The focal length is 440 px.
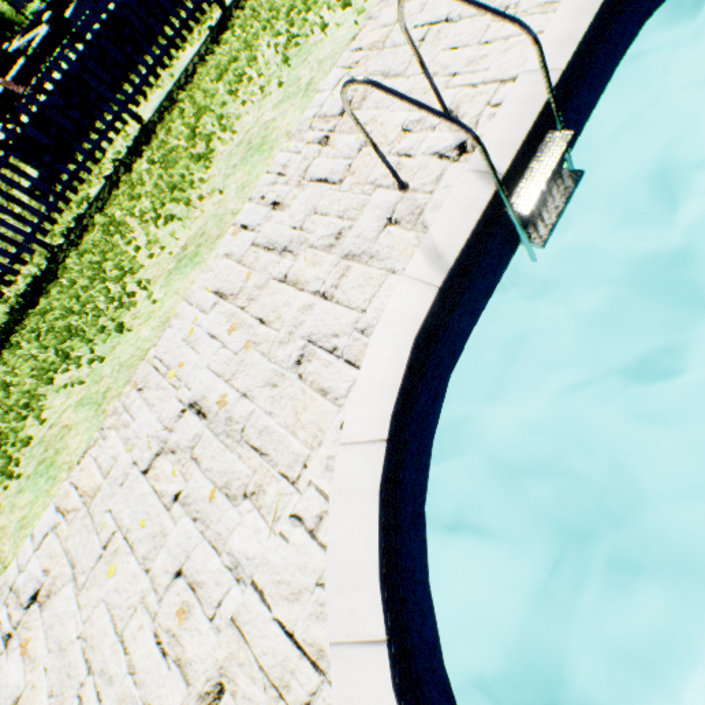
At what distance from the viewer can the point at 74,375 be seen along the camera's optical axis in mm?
5236

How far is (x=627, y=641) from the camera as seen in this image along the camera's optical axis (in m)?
3.45

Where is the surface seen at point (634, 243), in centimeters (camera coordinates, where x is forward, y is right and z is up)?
(452, 307, 119)

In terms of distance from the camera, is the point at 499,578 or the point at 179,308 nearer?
the point at 499,578

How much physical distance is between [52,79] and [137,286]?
4.32m

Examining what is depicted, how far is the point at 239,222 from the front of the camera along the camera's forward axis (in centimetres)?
436

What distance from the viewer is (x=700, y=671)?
316 cm

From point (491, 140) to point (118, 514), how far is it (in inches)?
155

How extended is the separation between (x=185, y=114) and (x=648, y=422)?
739cm

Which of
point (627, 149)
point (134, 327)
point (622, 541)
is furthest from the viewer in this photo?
point (134, 327)

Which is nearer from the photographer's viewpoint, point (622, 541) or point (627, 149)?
point (622, 541)

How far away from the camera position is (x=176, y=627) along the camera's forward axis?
2.84 metres

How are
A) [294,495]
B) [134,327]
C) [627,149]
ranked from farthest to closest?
1. [134,327]
2. [627,149]
3. [294,495]

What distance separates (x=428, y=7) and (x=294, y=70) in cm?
188

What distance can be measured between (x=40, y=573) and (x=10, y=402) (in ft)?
9.27

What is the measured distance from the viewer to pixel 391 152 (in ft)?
11.3

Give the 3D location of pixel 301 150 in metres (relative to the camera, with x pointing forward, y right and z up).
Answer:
(4.23, -0.49, 1.99)

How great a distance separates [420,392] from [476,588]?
5.25 ft

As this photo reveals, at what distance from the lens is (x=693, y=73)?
3919mm

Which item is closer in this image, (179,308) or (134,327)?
(179,308)

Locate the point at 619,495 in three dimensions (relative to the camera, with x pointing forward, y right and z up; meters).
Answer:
(3.82, 2.39, -1.26)

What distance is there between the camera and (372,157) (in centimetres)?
355

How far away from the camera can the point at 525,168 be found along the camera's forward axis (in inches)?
114
